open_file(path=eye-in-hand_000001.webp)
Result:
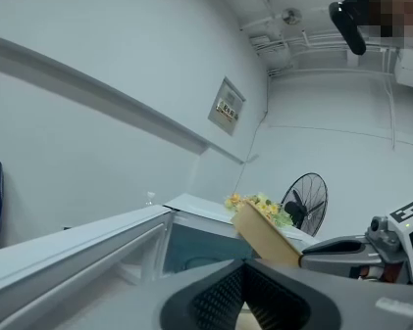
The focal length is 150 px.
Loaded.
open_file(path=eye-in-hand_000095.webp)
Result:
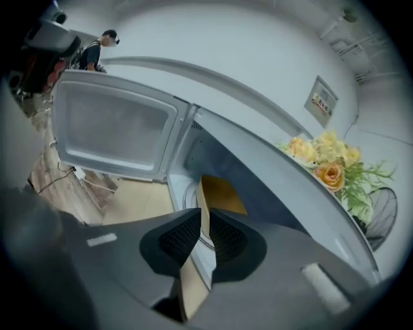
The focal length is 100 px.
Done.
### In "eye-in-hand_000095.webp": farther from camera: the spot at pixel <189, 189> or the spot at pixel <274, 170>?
spot at pixel <189, 189>

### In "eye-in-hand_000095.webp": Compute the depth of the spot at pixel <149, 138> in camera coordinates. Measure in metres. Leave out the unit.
0.21

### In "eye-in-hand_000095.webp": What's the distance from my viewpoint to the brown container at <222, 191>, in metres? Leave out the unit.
0.30

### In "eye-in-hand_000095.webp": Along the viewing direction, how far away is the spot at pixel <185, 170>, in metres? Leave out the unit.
0.31

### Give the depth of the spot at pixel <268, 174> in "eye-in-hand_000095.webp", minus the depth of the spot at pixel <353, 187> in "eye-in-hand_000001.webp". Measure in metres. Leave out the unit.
-0.95

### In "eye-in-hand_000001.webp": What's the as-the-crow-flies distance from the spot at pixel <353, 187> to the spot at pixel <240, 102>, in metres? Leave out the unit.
1.64

